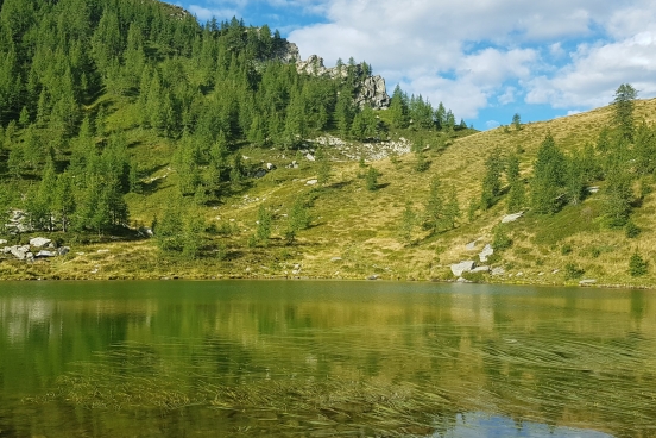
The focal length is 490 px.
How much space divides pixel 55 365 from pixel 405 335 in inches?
786

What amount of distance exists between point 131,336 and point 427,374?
18689 millimetres

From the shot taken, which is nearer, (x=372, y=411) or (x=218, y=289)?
(x=372, y=411)

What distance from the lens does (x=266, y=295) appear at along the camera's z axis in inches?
2369

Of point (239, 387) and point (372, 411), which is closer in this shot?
point (372, 411)

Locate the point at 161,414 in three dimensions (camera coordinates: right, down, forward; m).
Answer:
(-5.25, 6.15, 15.26)

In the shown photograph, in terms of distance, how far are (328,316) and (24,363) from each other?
2399cm

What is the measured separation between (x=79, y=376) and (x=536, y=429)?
17.3 m

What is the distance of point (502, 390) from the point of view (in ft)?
61.3

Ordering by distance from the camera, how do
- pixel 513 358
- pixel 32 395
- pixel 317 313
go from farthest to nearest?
1. pixel 317 313
2. pixel 513 358
3. pixel 32 395

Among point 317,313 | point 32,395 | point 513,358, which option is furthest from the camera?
point 317,313

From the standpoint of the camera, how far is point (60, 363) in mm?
22381

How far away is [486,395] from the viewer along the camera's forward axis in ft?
59.0

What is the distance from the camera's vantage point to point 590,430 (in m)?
14.4

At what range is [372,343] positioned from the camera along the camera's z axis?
28.7 meters

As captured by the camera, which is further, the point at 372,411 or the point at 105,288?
the point at 105,288

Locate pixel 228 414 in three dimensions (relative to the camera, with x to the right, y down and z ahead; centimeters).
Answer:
(-313, 616, 1533)

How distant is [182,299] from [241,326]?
73.0ft

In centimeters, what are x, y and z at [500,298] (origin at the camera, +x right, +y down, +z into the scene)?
(2056, 945, 5887)

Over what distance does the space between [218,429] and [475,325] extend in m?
26.6

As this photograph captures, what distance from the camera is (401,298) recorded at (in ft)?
192

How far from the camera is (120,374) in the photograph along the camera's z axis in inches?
806

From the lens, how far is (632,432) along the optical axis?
1426 cm
